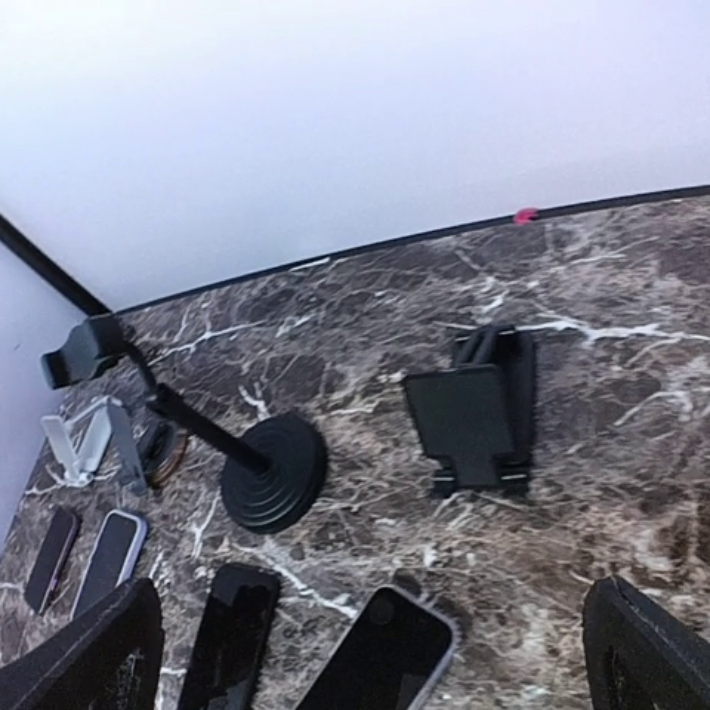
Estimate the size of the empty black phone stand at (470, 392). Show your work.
Real size ~ 11.9 cm
Opposite edges: (468, 332), (474, 489)
Apparent size = sqrt((474 - 468)**2 + (489 - 332)**2) = 157 px
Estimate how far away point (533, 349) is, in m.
0.39
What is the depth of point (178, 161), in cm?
55.0
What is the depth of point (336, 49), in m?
0.40
